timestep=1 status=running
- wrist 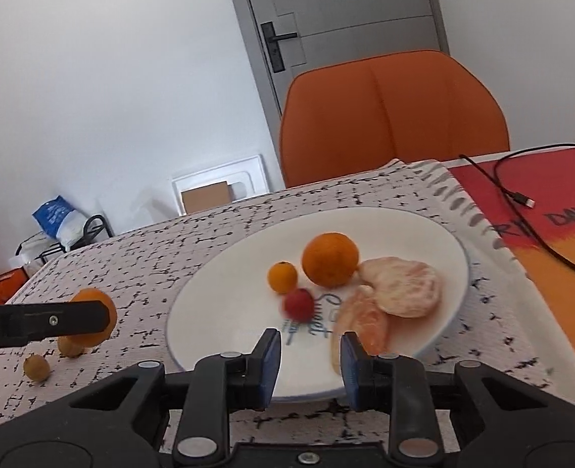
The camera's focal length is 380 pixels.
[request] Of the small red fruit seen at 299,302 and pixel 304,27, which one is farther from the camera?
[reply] The farther one is pixel 304,27.
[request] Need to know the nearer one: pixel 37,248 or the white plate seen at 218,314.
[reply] Going with the white plate seen at 218,314.
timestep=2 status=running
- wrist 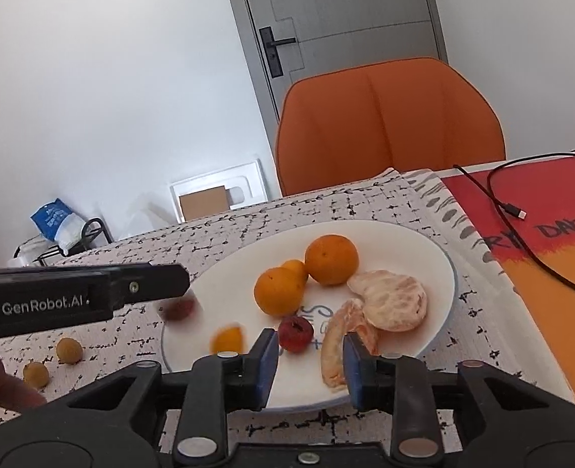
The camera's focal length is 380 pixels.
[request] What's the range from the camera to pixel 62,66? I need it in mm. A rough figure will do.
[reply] That's 1586 mm.
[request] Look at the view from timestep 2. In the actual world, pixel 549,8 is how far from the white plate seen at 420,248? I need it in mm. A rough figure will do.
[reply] I'd say 890 mm.
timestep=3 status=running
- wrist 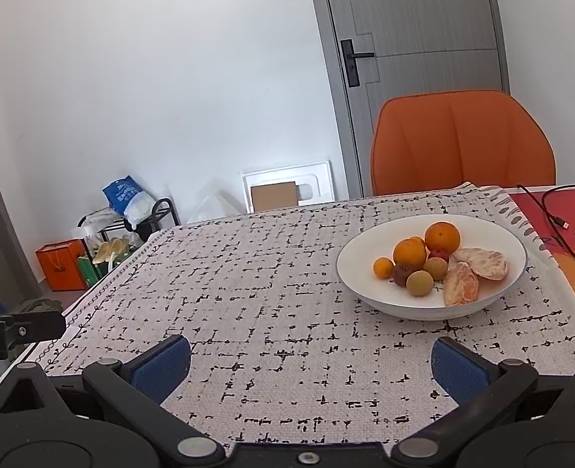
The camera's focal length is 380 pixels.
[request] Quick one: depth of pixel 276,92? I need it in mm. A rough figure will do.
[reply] Approximately 1802 mm.
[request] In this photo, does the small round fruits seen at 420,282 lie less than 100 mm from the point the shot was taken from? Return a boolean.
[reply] false
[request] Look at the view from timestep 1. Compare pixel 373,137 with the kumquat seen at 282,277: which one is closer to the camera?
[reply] Pretty sure it's the kumquat seen at 282,277.
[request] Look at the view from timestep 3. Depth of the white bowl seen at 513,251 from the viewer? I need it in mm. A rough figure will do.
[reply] The depth is 354 mm.
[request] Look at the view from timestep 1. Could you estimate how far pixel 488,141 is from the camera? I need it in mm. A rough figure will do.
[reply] Estimated at 667 mm.
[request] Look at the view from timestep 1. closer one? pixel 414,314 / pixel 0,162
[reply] That would be pixel 414,314.
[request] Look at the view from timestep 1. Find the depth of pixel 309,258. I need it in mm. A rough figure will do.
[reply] Somewhere near 277 mm.
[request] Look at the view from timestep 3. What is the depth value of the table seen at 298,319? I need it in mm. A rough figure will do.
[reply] Approximately 392 mm.
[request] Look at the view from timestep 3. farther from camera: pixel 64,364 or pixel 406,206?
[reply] It would be pixel 406,206.
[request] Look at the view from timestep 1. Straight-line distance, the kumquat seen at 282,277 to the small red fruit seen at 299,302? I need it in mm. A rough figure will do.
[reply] Straight line: 36 mm.
